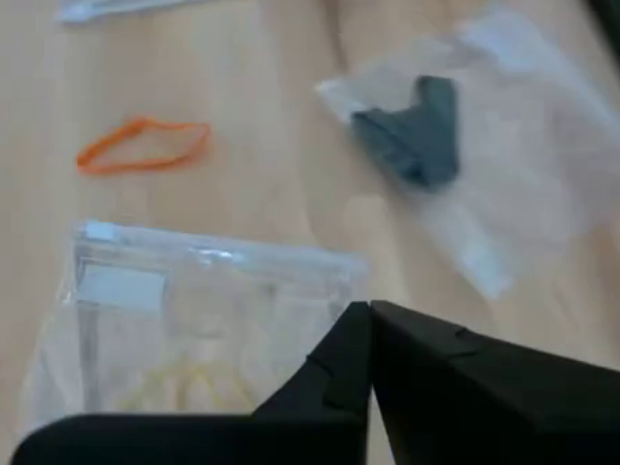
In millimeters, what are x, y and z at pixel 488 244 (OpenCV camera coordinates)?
(102, 7, 253)

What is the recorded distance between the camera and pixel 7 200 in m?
0.262

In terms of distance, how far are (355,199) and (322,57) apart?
0.104m

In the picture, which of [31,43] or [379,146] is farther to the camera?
[31,43]

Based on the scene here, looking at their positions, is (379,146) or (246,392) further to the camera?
(379,146)

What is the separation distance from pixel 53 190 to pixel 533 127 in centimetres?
29.4

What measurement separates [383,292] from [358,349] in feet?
0.564

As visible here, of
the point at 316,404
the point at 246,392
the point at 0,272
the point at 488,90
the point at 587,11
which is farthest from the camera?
the point at 587,11

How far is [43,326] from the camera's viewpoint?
0.238 m

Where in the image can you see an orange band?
[143,143]

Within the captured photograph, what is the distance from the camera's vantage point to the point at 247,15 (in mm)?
309

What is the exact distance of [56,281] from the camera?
0.808 feet

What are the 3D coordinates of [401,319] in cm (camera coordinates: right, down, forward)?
(1.8, 1.8, 8.9)

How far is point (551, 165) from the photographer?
0.271m

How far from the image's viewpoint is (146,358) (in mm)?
233

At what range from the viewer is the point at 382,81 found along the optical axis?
0.959 feet

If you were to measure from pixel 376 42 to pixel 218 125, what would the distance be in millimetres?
121

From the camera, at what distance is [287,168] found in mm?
270
